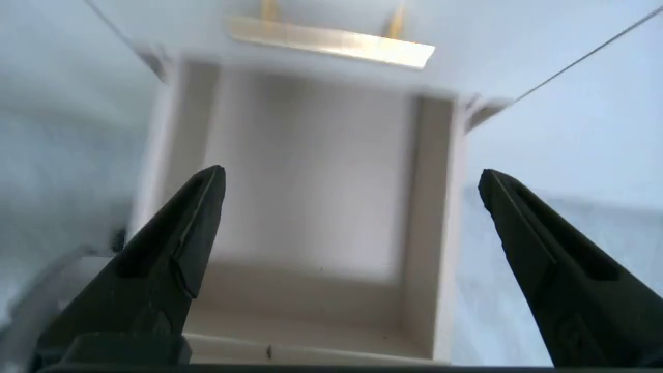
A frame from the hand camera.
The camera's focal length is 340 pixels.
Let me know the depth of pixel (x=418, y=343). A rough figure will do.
0.42 metres, roughly.
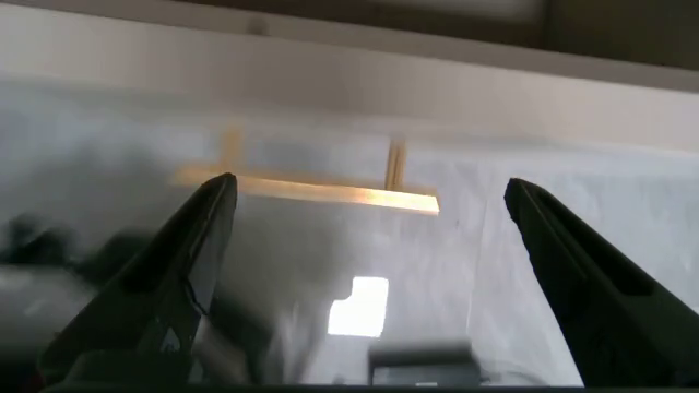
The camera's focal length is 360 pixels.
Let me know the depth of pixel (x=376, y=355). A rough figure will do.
0.28 metres, roughly.
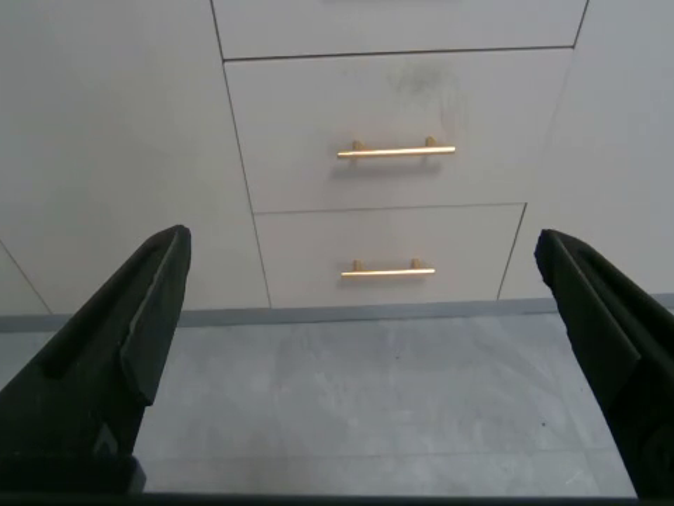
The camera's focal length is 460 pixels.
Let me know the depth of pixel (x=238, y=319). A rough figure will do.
0.82 metres, roughly.
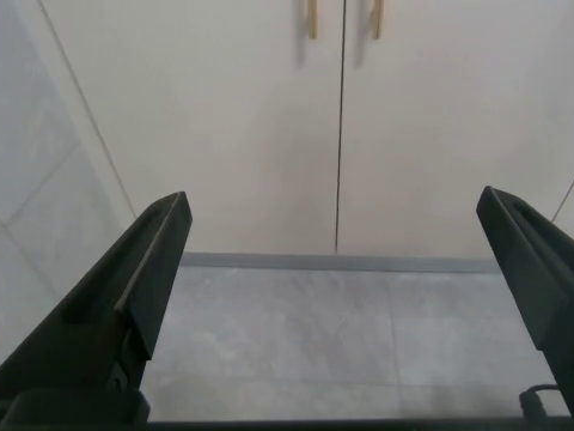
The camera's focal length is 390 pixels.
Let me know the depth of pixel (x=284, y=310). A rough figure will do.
0.77 metres, roughly.
